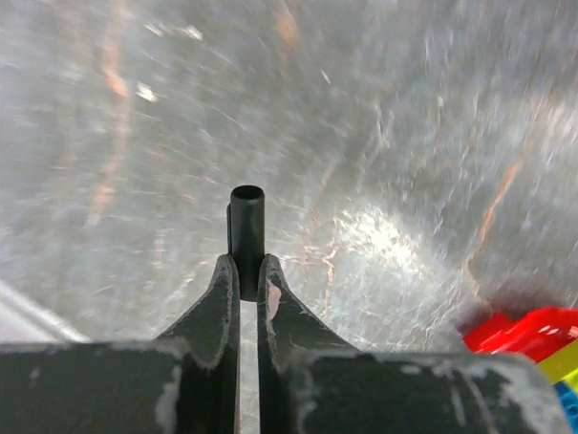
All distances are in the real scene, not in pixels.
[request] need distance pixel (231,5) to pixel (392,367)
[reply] 25.3 cm.
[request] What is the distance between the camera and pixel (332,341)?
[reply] 8.0 cm.
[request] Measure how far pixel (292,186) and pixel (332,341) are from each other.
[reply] 19.9 cm.
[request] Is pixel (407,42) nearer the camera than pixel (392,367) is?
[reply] No.
